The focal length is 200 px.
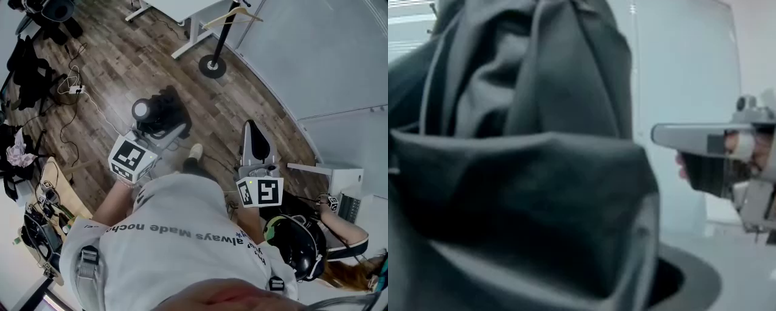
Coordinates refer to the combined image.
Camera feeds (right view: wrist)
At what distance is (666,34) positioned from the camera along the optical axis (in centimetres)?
154.3

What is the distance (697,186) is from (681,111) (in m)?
1.63

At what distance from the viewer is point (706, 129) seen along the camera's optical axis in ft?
0.62

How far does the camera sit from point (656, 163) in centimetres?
160.3

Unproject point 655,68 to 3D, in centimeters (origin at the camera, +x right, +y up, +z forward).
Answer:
(61.1, 67.9, 154.7)

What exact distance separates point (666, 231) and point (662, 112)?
39.66 inches

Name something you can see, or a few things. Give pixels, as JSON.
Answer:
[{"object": "umbrella", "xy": [501, 226]}]

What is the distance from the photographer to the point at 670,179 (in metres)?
1.67

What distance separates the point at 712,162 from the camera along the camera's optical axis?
250 millimetres

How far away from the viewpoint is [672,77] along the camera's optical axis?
5.300 feet

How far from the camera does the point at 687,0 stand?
1.57 m

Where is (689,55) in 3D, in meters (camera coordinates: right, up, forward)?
(0.986, 0.841, 1.645)

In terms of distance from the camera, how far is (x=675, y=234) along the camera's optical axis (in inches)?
71.14
